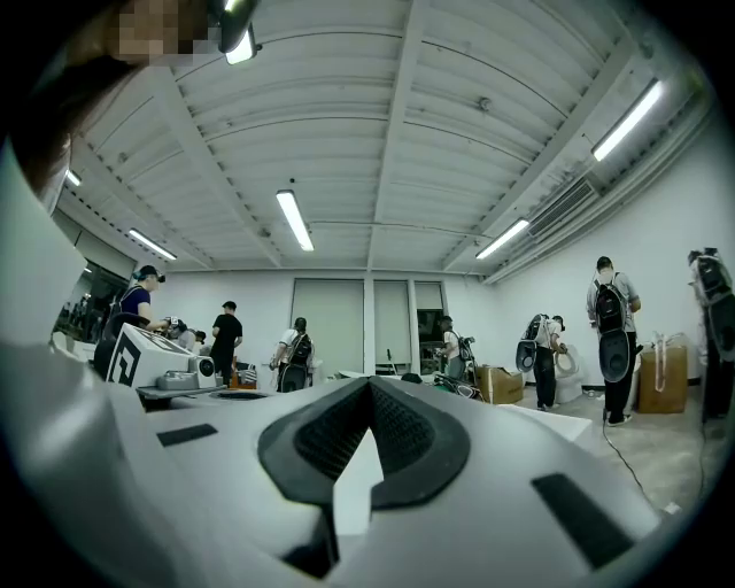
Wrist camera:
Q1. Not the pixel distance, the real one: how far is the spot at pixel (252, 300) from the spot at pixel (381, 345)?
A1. My estimate is 3.126 m.

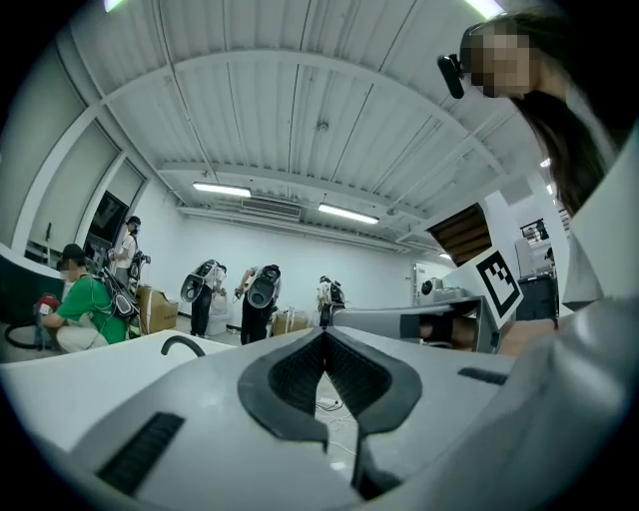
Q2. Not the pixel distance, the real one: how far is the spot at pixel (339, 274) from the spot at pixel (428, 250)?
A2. My estimate is 2.822 m.

